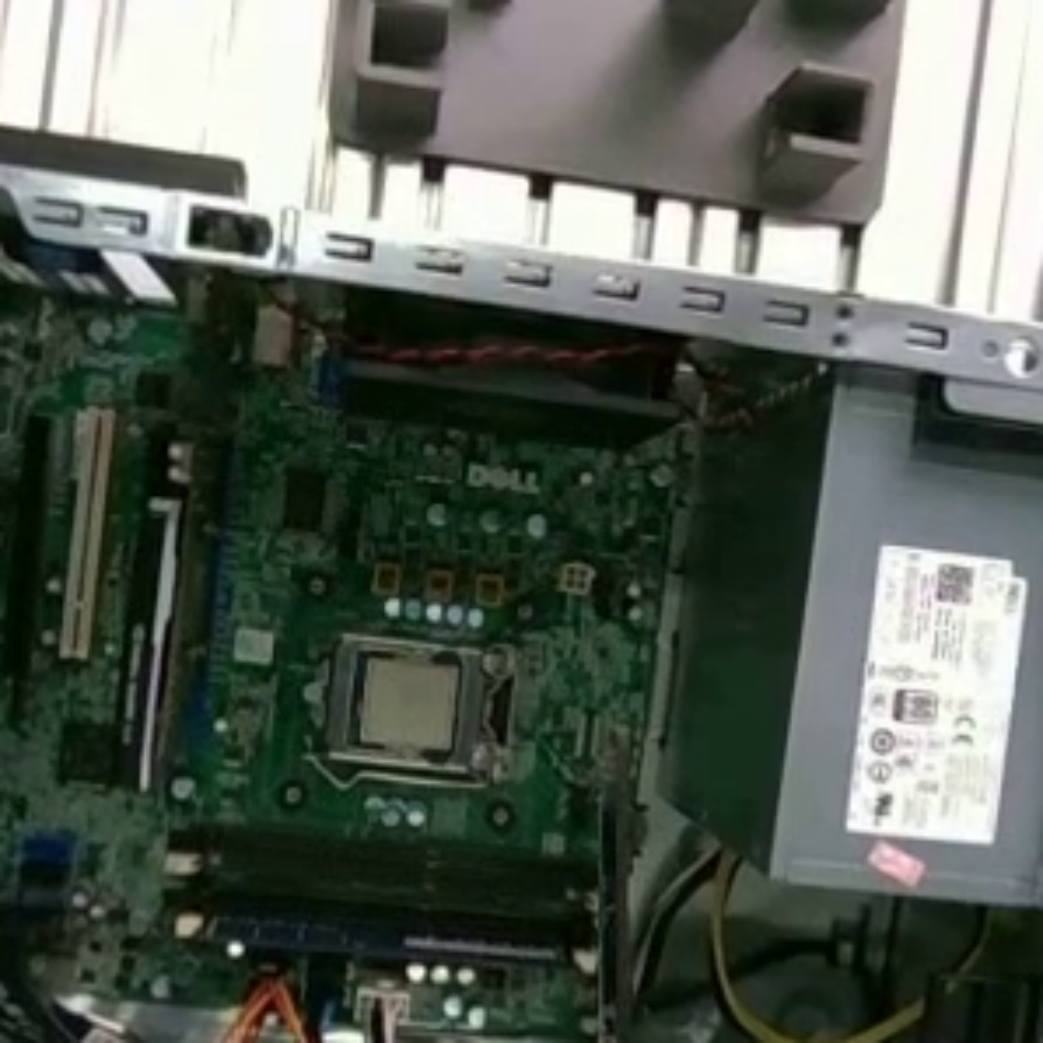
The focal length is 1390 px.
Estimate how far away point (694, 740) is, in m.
0.478
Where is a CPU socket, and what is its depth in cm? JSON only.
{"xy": [418, 708], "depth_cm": 49.6}
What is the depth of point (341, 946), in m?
0.485
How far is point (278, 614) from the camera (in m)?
0.492
